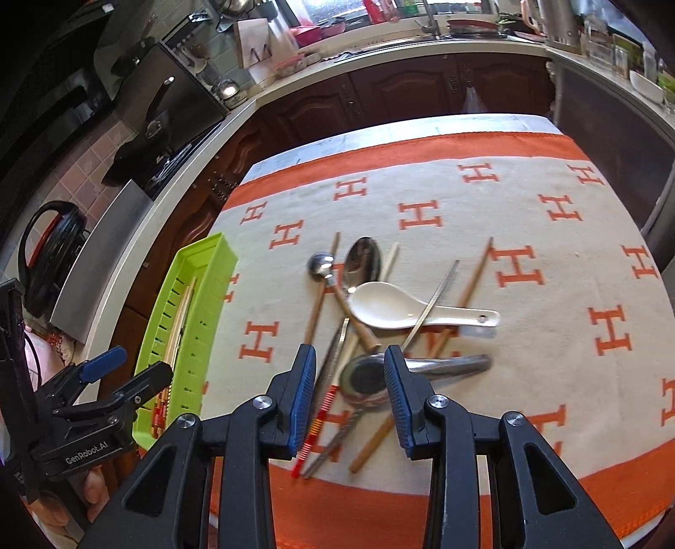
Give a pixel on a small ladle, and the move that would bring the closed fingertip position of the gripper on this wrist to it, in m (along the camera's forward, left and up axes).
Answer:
(367, 375), offset (0.050, -0.012, -0.025)

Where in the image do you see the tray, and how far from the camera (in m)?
(211, 262), 0.295 m

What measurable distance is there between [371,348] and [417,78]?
2.935 feet

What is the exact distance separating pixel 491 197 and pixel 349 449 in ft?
0.973

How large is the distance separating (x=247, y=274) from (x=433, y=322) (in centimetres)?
24.4

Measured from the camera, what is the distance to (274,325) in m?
0.265

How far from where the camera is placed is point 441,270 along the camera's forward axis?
230mm

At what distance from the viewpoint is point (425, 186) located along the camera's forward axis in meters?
0.296

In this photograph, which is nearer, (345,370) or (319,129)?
(345,370)

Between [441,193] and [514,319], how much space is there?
0.569ft

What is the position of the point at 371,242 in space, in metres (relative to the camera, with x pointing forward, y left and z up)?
(0.243, -0.021, 0.046)

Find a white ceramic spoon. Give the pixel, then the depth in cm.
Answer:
(388, 308), 21.7 cm

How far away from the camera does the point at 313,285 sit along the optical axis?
27.5 cm

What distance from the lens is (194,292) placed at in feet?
1.155

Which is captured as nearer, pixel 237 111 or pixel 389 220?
pixel 389 220

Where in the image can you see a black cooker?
(46, 249)

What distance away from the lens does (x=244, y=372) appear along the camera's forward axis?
0.248 m

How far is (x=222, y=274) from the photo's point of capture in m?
0.319

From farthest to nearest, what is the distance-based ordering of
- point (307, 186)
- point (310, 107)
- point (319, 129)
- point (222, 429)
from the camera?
point (319, 129), point (310, 107), point (307, 186), point (222, 429)

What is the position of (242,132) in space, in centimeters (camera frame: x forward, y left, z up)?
(68.5, 35.3, 51.9)

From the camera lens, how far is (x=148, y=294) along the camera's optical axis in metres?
0.409
